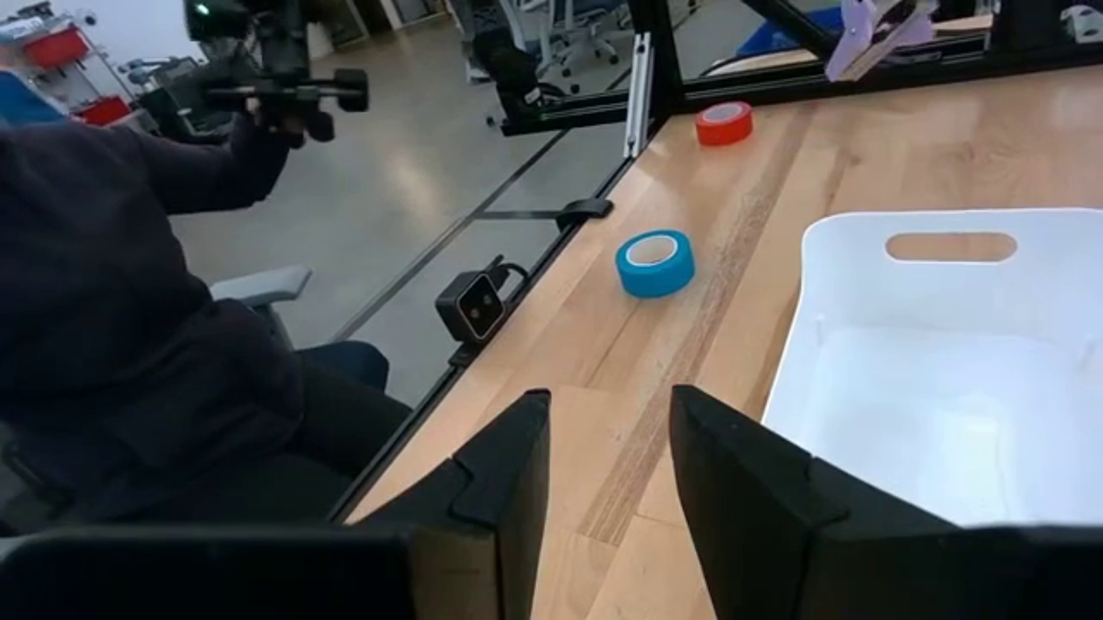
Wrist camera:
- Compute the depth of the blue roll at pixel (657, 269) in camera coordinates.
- ~0.443 m
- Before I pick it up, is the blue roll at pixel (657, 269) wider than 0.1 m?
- Nope
